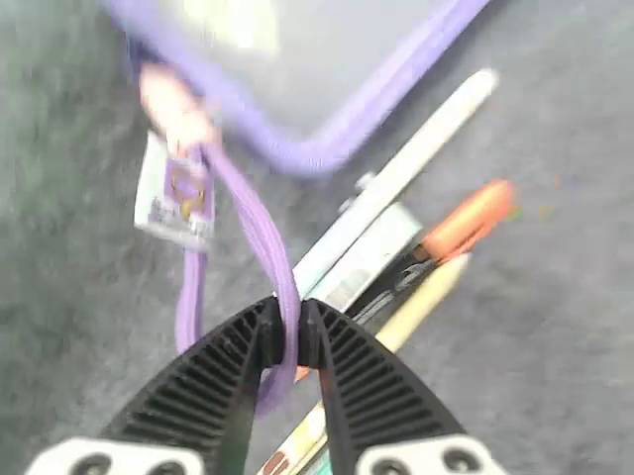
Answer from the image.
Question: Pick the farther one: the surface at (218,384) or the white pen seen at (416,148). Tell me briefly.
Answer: I'd go with the white pen seen at (416,148).

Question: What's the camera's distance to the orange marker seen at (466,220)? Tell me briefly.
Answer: The depth is 0.198 m.

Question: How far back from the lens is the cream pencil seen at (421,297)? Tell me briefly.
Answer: 0.200 m from the camera.

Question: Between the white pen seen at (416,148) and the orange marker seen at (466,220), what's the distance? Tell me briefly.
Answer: Roughly 0.038 m.

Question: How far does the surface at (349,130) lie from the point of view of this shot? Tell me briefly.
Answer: 0.200 m.

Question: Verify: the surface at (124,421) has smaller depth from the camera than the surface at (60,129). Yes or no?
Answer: Yes

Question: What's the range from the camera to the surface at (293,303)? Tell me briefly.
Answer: Maybe 0.127 m.

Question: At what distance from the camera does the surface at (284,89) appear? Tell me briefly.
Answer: I'd say 0.199 m.

